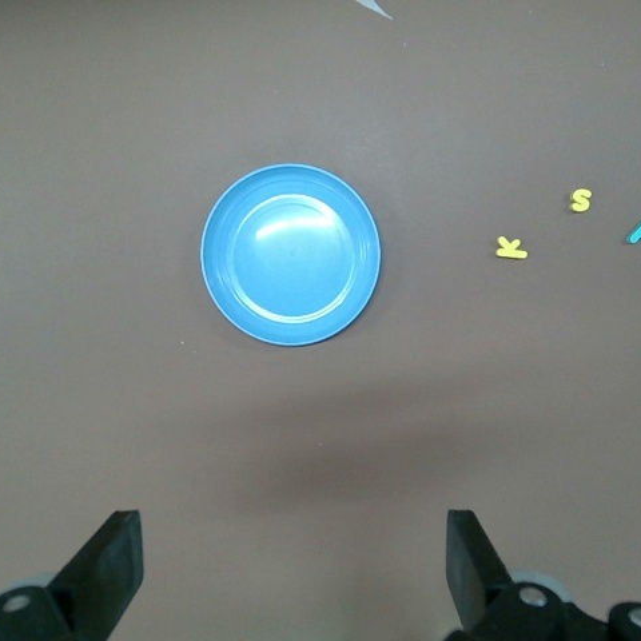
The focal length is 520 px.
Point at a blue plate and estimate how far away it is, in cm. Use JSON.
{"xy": [290, 250], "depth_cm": 58.3}
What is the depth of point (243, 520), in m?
0.630
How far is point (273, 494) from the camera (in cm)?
62.5
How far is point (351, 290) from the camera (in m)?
0.581
